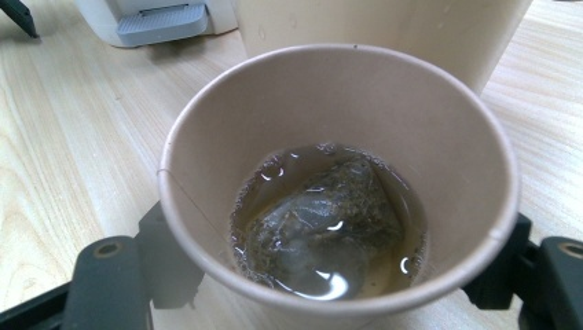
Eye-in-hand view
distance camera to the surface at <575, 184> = 14.4 cm.
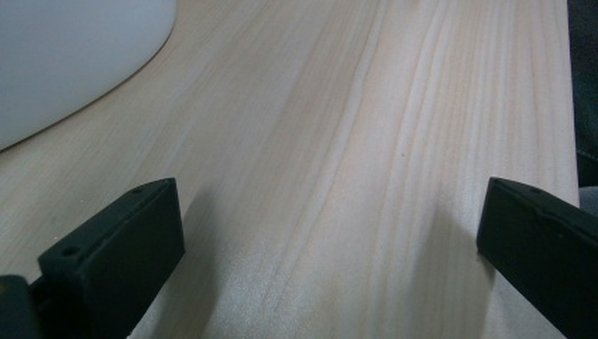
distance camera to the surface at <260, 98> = 12.4 cm.
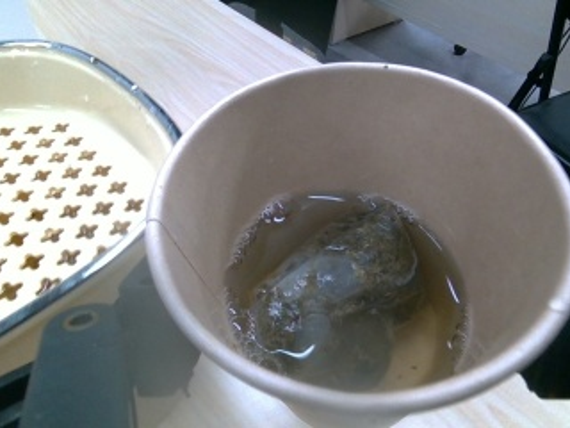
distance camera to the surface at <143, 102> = 15.1 cm.
